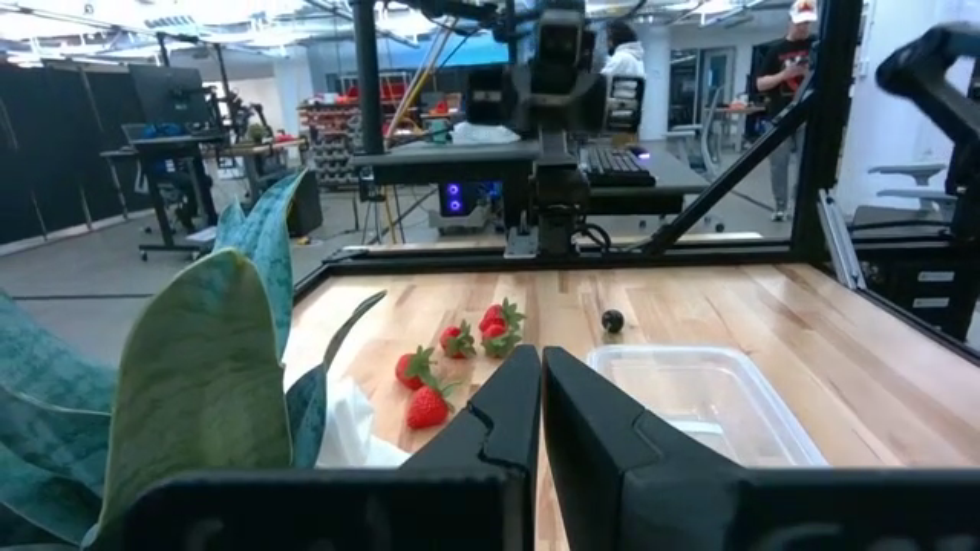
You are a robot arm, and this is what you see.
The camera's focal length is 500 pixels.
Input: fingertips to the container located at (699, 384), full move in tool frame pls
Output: Right 17.1 centimeters, down 18.3 centimeters and forward 28.7 centimeters.
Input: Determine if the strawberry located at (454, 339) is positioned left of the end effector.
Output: Yes.
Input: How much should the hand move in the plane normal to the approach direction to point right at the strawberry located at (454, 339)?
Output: Left 5.4 centimeters and down 18.2 centimeters.
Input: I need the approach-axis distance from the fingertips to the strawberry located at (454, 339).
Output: Approx. 37.6 centimeters.
